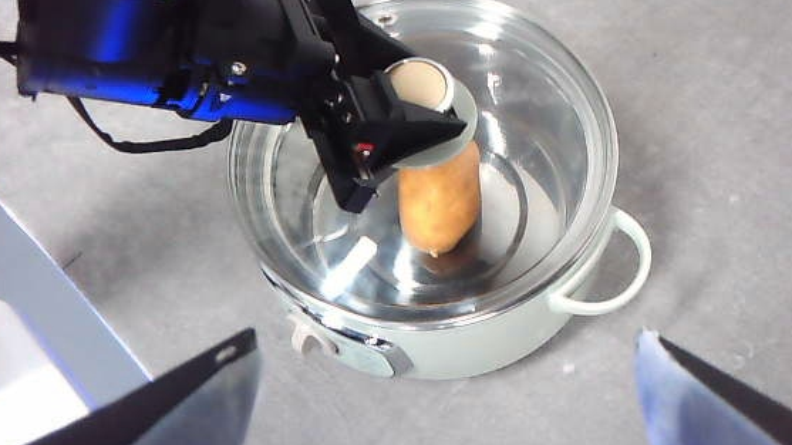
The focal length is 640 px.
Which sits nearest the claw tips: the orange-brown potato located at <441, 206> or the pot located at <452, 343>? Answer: The pot.
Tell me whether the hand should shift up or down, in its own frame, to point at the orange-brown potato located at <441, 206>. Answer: Down.
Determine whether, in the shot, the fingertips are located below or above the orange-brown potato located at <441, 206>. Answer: Below.
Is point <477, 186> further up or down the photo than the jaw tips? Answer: Up.
